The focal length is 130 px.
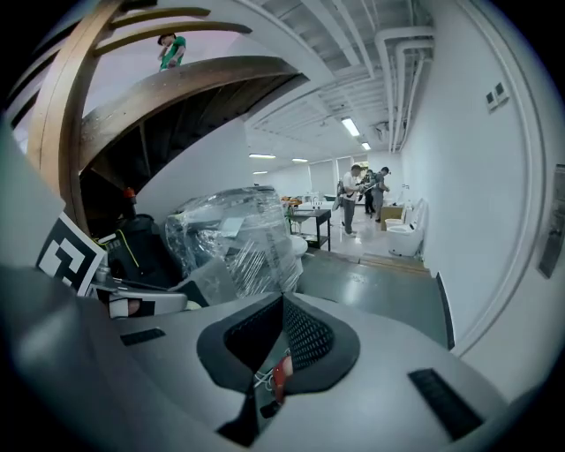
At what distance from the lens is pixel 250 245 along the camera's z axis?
0.67 meters

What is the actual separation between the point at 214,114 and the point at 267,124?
1759mm

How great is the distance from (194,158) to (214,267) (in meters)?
1.81

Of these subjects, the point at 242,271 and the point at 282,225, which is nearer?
the point at 242,271

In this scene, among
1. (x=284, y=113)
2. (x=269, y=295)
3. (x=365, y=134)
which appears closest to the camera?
(x=269, y=295)

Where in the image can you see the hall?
[362,190]

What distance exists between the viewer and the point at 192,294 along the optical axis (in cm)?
17.3

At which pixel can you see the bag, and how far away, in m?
[209,280], 0.215 m

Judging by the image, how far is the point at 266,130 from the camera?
2740 mm

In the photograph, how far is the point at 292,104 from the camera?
1631mm

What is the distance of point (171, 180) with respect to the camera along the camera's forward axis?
4.085ft

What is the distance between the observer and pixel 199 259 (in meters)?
0.58

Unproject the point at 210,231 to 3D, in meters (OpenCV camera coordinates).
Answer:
(-0.322, 0.021, 0.550)

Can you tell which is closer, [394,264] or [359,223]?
[394,264]

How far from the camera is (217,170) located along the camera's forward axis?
169.9cm

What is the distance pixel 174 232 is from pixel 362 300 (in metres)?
1.52

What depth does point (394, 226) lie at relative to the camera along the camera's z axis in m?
2.04

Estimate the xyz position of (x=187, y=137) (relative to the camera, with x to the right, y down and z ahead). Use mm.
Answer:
(-1031, -971, 1095)

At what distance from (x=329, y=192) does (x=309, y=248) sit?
3769 millimetres
